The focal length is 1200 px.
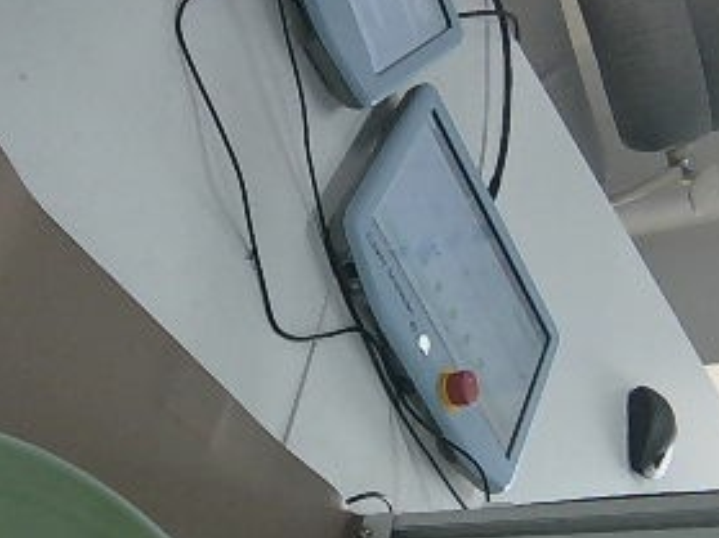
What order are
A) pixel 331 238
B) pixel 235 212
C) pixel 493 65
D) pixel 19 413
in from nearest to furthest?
pixel 19 413
pixel 235 212
pixel 331 238
pixel 493 65

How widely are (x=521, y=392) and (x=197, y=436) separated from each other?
0.541 metres

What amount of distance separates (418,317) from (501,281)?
0.156 m

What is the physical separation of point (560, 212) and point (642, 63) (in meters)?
1.117

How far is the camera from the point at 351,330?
2.965ft

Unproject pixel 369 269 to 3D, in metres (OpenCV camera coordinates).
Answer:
(0.007, 0.000, 0.889)

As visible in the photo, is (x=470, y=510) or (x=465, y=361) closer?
(x=470, y=510)

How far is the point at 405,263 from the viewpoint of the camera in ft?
3.070

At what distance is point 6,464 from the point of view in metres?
0.232

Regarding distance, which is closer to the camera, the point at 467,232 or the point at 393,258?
the point at 393,258

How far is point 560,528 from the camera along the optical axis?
1.997 ft

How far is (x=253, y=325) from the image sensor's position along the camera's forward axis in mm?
802

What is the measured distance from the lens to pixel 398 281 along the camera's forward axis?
91.9cm

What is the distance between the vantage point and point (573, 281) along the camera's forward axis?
1290 millimetres

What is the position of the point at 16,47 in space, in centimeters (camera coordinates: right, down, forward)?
(-19.0, -12.3, 65.8)

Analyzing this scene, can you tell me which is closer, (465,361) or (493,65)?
(465,361)

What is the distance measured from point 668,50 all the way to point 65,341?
77.35 inches

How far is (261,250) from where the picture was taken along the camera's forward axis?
82.4cm

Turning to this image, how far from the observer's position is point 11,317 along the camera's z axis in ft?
1.596

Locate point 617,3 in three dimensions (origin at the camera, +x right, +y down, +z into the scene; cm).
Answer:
(47.6, -49.1, 227.9)

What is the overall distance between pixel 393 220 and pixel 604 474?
48.4 centimetres

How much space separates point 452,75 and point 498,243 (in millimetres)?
169

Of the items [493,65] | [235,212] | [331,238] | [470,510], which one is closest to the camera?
[470,510]
